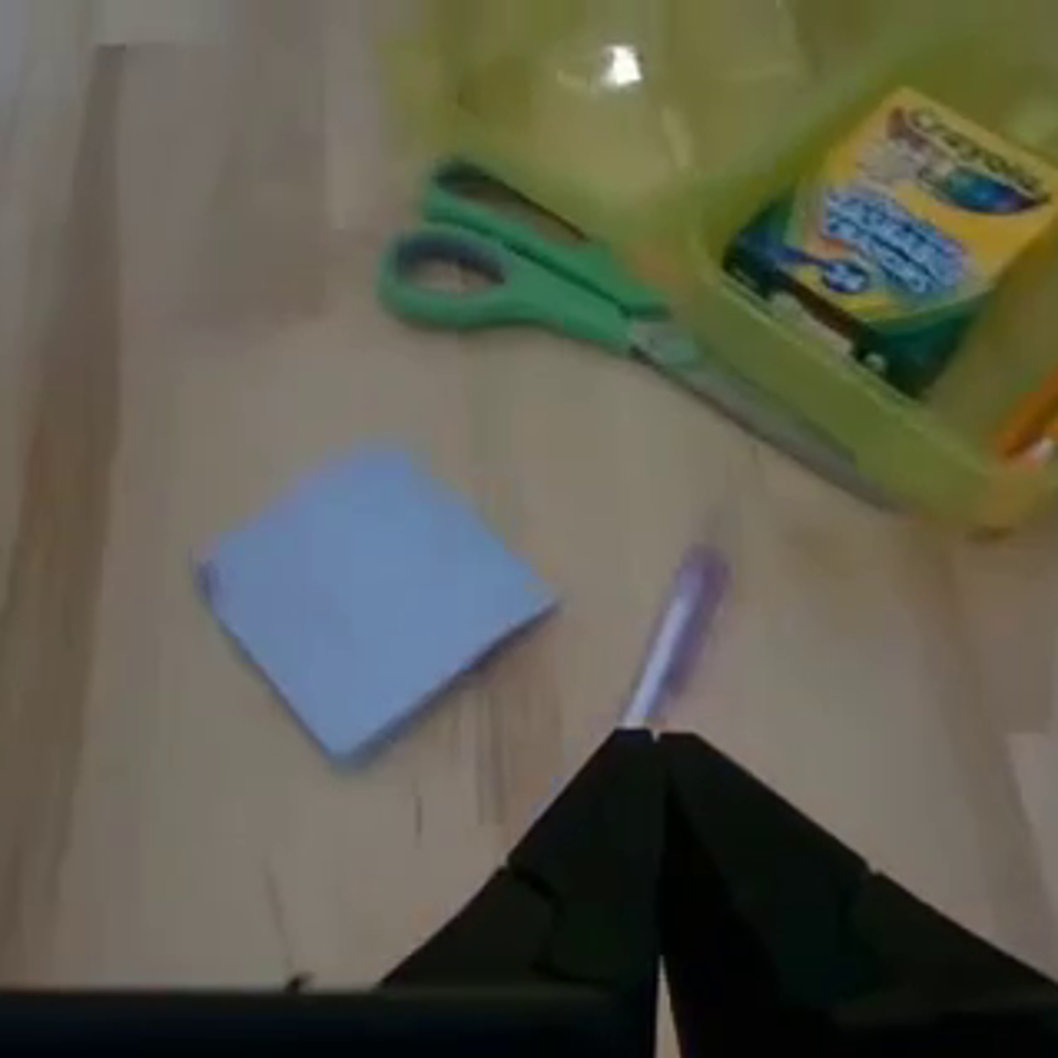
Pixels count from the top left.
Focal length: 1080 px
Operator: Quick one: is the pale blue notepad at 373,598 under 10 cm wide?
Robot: yes
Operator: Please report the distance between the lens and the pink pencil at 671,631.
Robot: 30.1 cm
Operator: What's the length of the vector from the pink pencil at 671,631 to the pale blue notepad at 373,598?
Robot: 8.4 cm
